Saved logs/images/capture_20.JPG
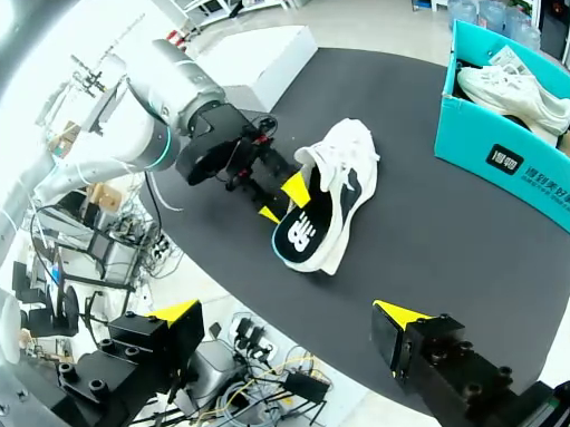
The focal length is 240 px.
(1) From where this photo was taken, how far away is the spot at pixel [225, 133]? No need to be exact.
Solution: The camera sees the spot at pixel [225, 133] at a depth of 0.28 m.
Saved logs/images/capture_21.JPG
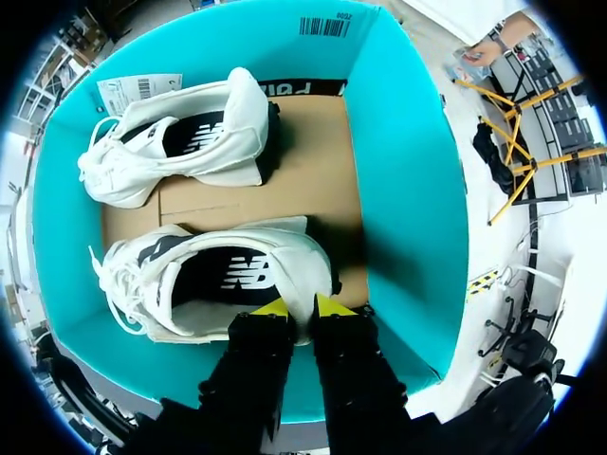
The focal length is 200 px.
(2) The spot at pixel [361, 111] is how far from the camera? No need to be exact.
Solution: The distance from the camera to the spot at pixel [361, 111] is 0.18 m.
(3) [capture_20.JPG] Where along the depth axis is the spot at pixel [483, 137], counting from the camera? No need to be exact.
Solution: As far as I can tell, the spot at pixel [483, 137] is 0.24 m from the camera.
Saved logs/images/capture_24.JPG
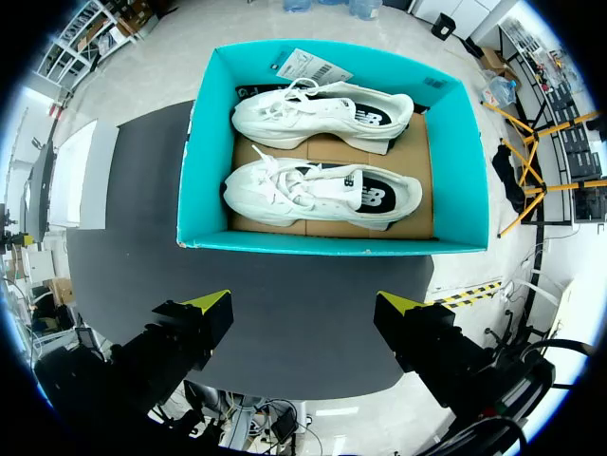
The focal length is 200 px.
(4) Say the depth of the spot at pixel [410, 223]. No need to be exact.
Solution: Along the camera's viewing axis, the spot at pixel [410, 223] is 0.34 m out.
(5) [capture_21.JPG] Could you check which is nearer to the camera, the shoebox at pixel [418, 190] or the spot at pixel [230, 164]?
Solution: Of the shoebox at pixel [418, 190] and the spot at pixel [230, 164], the camera is closer to the shoebox at pixel [418, 190].
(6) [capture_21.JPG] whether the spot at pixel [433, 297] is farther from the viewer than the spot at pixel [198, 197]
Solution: nope
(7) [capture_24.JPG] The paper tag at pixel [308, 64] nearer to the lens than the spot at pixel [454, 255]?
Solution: yep
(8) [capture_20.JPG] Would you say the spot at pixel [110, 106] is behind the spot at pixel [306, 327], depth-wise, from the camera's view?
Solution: yep
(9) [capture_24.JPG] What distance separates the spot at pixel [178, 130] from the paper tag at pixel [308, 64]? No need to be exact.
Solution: Going straight from the spot at pixel [178, 130] to the paper tag at pixel [308, 64] covers 0.31 m.
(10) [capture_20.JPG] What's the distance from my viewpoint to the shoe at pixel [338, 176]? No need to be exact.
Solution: From the lens, the shoe at pixel [338, 176] is about 0.33 m away.
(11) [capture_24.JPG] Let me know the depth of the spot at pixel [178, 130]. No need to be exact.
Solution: From the lens, the spot at pixel [178, 130] is about 0.35 m away.
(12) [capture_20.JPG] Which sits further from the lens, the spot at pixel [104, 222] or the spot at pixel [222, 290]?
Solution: Of the spot at pixel [222, 290] and the spot at pixel [104, 222], the one with the larger depth is the spot at pixel [104, 222].
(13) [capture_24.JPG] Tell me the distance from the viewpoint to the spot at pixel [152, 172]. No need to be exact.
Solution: The distance from the camera to the spot at pixel [152, 172] is 0.35 m.
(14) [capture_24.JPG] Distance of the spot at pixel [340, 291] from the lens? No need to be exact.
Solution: Seen from the camera, the spot at pixel [340, 291] lies at a depth of 0.35 m.
